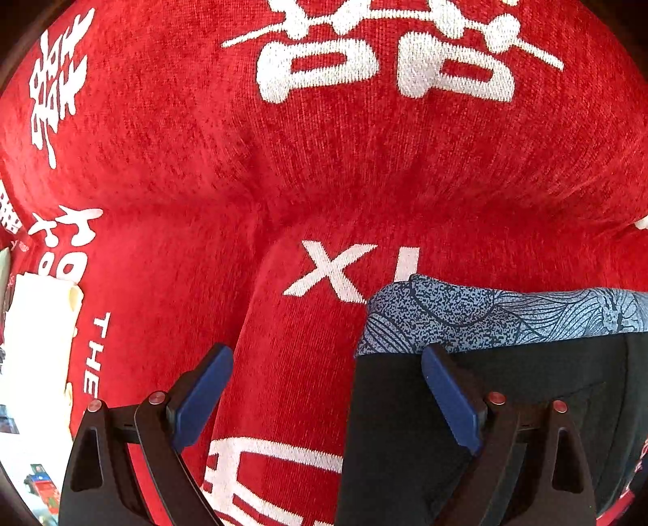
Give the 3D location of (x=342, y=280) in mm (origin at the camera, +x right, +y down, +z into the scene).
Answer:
(12, 4, 190)

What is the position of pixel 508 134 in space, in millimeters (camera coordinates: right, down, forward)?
(103, -80, 96)

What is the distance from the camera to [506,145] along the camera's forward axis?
0.337 feet

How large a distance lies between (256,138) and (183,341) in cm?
17.8

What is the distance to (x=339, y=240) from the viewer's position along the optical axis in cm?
20.4

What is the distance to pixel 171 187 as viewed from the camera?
0.18m

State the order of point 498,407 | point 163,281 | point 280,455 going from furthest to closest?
point 163,281, point 280,455, point 498,407

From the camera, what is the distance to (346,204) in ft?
0.63

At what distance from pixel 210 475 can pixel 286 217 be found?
0.24 metres

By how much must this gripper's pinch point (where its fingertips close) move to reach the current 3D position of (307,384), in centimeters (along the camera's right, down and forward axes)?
(-1.3, 4.1, 3.2)

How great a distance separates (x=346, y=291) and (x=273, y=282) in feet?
0.21

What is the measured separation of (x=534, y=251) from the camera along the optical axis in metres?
0.16

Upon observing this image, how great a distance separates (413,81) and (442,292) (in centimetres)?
10.6

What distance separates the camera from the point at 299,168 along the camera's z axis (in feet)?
0.50

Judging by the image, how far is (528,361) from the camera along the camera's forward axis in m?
0.08

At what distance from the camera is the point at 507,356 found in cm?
9.0

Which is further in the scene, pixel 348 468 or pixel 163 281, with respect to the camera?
pixel 163 281

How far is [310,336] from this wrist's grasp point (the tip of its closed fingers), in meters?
0.05

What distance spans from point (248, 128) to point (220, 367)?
0.13 m

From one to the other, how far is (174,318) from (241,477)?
0.15 metres

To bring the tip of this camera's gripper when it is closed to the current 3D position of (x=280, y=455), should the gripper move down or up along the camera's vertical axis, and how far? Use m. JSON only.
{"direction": "down", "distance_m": 0.095}

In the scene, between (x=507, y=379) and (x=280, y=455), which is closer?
(x=507, y=379)

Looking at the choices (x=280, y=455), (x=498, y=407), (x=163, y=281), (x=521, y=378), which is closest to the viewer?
(x=498, y=407)

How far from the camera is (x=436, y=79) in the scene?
0.09 m

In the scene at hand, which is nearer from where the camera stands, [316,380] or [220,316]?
[316,380]

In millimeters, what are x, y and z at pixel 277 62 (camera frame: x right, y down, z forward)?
(-25, -111, 93)

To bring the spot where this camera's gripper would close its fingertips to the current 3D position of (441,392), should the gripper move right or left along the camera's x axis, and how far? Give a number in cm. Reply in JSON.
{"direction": "right", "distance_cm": 4.5}
